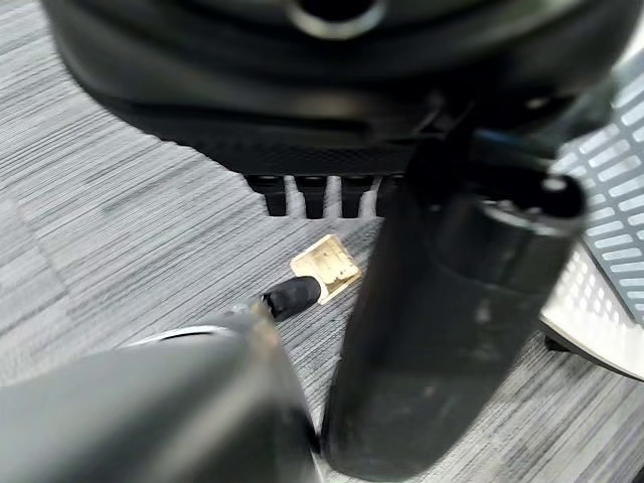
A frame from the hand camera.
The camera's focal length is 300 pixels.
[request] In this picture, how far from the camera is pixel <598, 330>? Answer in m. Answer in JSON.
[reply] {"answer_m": 0.280}
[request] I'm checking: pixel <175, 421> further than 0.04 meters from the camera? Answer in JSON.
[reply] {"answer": true}
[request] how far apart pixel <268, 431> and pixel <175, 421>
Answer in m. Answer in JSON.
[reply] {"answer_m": 0.030}
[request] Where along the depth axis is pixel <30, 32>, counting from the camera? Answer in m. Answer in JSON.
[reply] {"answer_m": 0.638}
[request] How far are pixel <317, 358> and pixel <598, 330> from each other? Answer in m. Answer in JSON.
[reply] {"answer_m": 0.434}
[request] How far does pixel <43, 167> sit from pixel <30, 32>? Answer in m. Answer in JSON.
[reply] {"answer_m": 0.340}
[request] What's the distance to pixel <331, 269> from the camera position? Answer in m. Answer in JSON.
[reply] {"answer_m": 0.621}
